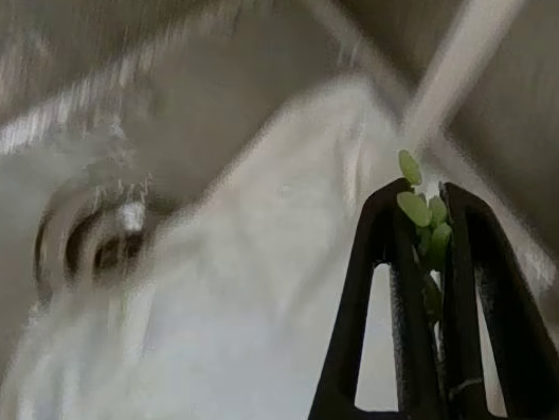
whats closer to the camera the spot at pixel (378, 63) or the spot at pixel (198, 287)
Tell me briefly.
The spot at pixel (198, 287), by the look of it.

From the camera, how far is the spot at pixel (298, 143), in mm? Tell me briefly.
It's about 505 mm away.

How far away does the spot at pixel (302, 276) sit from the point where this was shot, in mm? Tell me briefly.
The depth is 469 mm.

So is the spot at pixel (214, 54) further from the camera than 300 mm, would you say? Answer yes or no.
Yes

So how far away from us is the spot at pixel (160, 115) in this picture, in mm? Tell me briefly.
490 mm, roughly.

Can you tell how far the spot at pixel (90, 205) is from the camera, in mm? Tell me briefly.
About 454 mm.

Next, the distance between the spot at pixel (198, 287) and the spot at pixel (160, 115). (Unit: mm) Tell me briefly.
Close to 127 mm.

